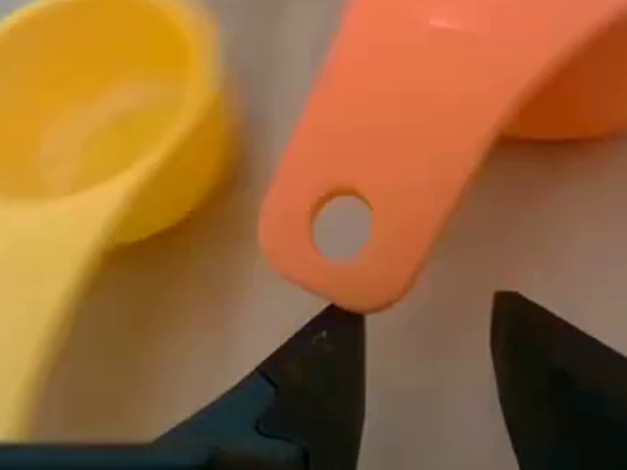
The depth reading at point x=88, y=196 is 13cm.
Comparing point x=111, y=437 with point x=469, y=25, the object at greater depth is point x=111, y=437.
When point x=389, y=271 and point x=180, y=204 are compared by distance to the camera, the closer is point x=389, y=271.
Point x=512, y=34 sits 9cm from the camera.
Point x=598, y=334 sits 13cm from the camera.
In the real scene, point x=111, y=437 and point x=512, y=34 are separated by 12cm, point to point.
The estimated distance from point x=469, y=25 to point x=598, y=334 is 7cm.
